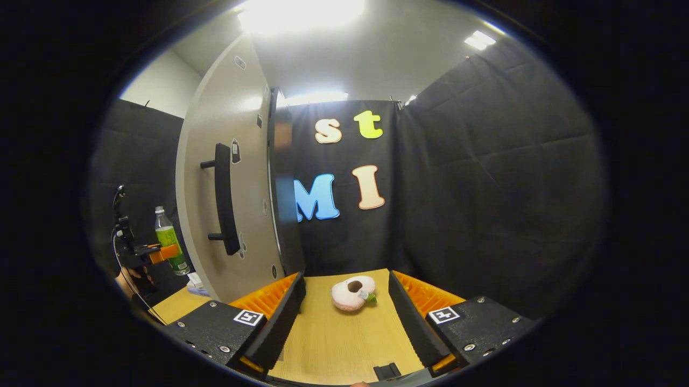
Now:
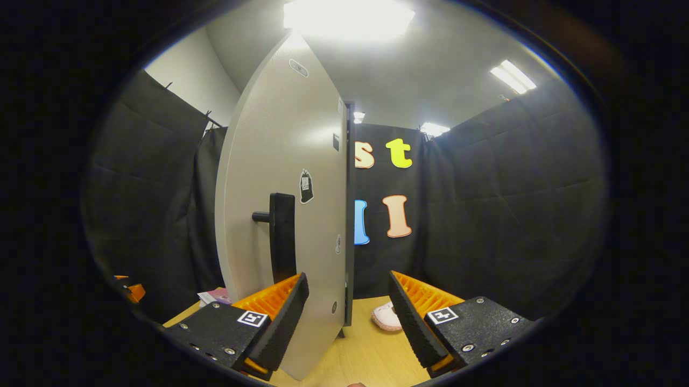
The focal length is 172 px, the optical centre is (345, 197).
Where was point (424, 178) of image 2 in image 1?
[398, 146]
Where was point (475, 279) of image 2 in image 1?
[456, 253]
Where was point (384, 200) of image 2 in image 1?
[354, 171]
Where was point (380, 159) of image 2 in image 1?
[348, 132]
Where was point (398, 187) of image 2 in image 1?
[368, 157]
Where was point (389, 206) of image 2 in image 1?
[359, 177]
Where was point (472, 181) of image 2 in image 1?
[443, 143]
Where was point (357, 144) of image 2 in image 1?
[322, 121]
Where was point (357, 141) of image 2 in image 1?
[322, 118]
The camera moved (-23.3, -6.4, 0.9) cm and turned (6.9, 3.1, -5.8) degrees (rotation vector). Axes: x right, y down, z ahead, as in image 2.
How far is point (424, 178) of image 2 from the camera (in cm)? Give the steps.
In image 1: (398, 146)
Lens distortion: too large to triangulate
Depth ~ 109.7 cm
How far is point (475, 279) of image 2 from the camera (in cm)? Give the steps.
In image 1: (456, 253)
Lens distortion: too large to triangulate
Depth ~ 59.3 cm
